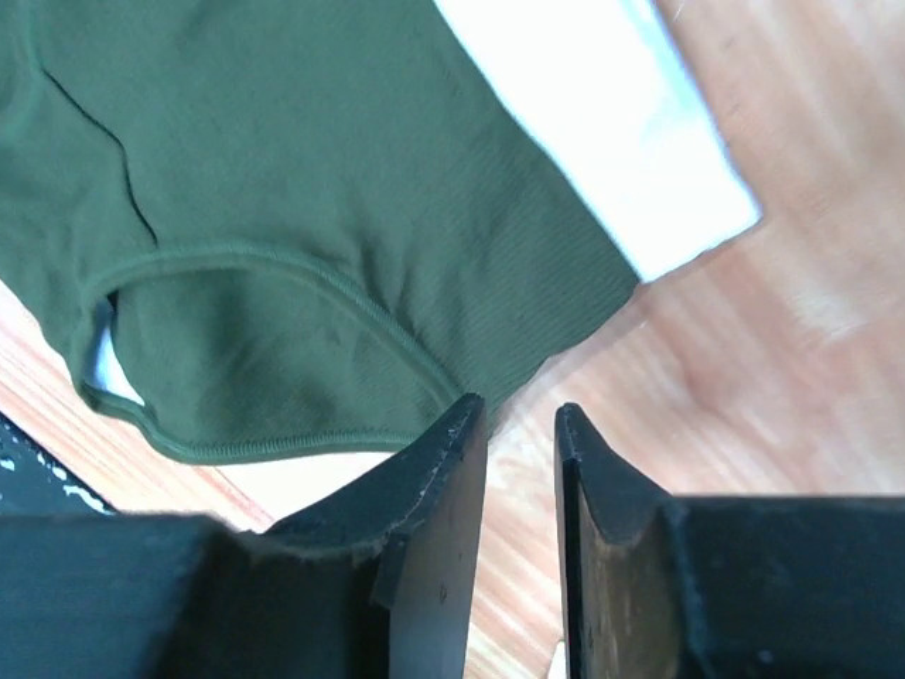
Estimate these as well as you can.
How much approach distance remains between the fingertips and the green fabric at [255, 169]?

7.5 centimeters.

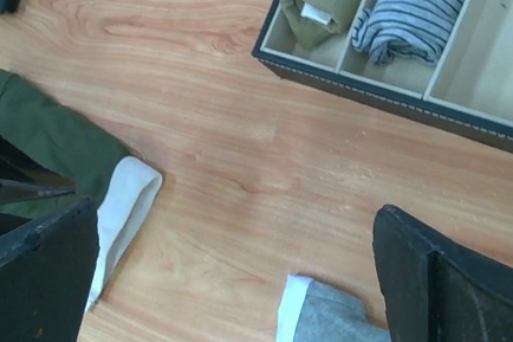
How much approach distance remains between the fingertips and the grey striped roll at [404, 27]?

16.5 centimeters.

